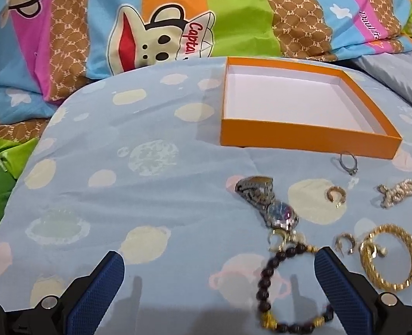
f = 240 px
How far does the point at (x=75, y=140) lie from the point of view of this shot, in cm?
26.2cm.
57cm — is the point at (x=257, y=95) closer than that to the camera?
Yes.
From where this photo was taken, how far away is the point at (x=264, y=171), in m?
0.211m.
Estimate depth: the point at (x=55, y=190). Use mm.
205mm.
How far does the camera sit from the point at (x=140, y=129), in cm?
26.8cm.
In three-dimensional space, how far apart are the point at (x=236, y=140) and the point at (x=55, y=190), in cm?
18.8cm.
